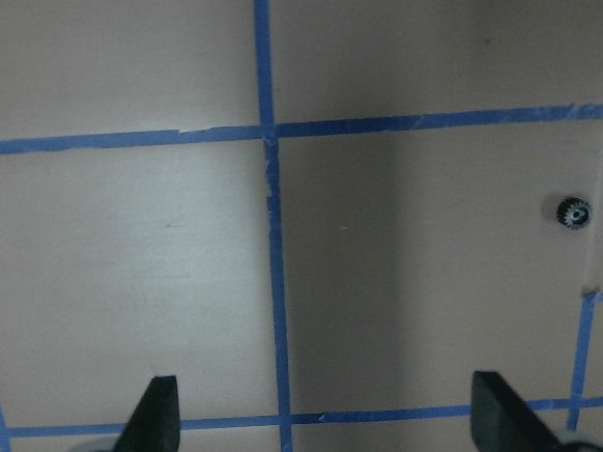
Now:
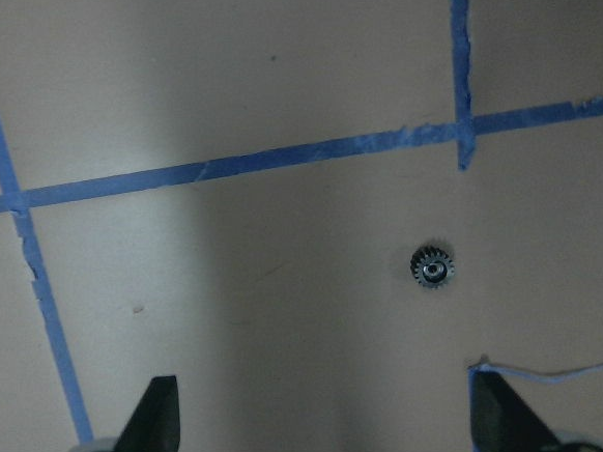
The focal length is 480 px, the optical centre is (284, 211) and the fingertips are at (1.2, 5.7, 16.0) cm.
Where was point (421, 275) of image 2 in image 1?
[568, 218]
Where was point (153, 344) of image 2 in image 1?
[349, 257]
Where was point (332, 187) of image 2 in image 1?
[511, 144]
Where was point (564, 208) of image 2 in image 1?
out of view
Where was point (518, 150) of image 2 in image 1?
out of view
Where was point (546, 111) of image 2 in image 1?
out of view
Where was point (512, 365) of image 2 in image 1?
out of view
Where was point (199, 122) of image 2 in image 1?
[421, 84]
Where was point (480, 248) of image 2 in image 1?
out of view
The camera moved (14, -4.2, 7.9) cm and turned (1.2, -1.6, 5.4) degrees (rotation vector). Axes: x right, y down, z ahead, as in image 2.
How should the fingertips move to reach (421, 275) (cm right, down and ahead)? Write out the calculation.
Match in image 1: (568, 218)
Lens distortion: small
Corrected for the turn = (568, 218) rotated by (-1.2, 1.6, -5.4) degrees = (586, 200)
Disparity in x = 586 - 421 = 165 px
Pixels from centre = 586 - 284 = 302 px
Depth = (focal length * move right - pixels from centre * move ahead) / disparity = (480 * 14 - 302 * 7.9) / 165 = (6720 - 2385.8) / 165 = 4334.2 / 165 = 26.3 cm
Right of the camera = (x - centre x) * depth / focal length = (421 - 284) * 26.3 / 480 = 7.5 cm
Down from the camera = (y - centre y) * depth / focal length = (275 - 211) * 26.3 / 480 = 3.5 cm
From the fingertips = (right, down, depth) - fingertips = (7.5, 3.5, 26.3) - (1.2, 5.7, 16.0) = (6.3, -2.2, 10.3) cm
If I closed now, would that point be between the fingertips? no
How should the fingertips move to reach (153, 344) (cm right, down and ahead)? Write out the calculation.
Match in image 1: (349, 257)
Lens distortion: small
Corrected for the turn = (349, 257) rotated by (-1.2, 1.6, -5.4) degrees = (367, 260)
Disparity in x = 367 - 153 = 214 px
Pixels from centre = 367 - 284 = 83 px
Depth = (focal length * move right - pixels from centre * move ahead) / disparity = (480 * 14 - 83 * 7.9) / 214 = (6720 - 655.7) / 214 = 6064.3 / 214 = 28.3 cm
Right of the camera = (x - centre x) * depth / focal length = (153 - 284) * 28.3 / 480 = -7.7 cm
Down from the camera = (y - centre y) * depth / focal length = (344 - 211) * 28.3 / 480 = 7.8 cm
From the fingertips = (right, down, depth) - fingertips = (-7.7, 7.8, 28.3) - (1.2, 5.7, 16.0) = (-8.9, 2.1, 12.3) cm
If I closed now, would that point be between the fingertips? no
